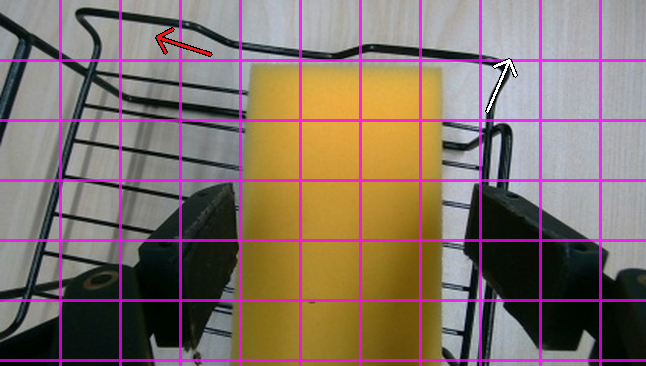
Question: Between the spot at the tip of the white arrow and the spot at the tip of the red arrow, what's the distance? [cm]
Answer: 20.7

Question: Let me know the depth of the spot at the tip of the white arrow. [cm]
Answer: 18.8

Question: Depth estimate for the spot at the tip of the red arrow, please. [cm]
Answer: 19.8

